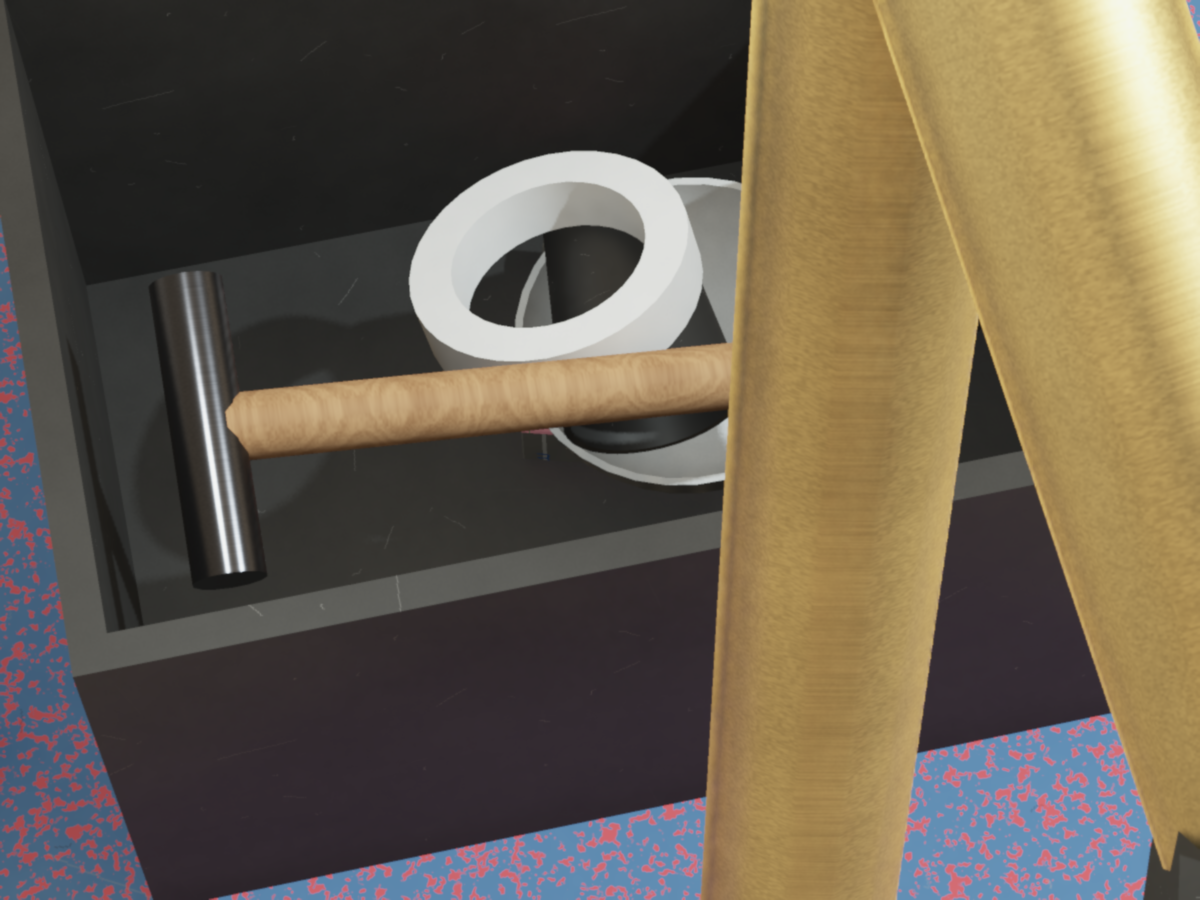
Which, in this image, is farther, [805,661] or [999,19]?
[805,661]

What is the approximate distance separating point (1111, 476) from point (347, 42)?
0.710 m

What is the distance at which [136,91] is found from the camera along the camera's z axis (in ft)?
4.466

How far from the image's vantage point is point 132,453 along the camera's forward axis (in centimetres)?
143.7

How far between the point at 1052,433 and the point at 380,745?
1.902 ft

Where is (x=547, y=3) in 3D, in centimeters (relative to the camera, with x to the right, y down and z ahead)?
(-2.1, -17.8, 136.9)

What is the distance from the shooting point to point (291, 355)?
145.8cm

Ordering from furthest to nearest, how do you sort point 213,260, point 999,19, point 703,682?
1. point 213,260
2. point 703,682
3. point 999,19

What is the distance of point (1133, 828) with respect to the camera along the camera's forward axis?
4.445ft

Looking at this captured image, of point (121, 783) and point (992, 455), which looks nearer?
point (121, 783)

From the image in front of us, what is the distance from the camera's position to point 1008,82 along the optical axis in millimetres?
693

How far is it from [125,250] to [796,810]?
0.568m

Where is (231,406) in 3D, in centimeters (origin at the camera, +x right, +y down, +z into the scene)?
(-13.0, -1.5, 121.4)

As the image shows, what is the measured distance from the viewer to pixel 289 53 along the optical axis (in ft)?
4.465

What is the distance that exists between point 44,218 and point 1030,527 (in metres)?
0.378

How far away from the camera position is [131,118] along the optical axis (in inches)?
54.19

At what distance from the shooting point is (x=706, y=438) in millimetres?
1402
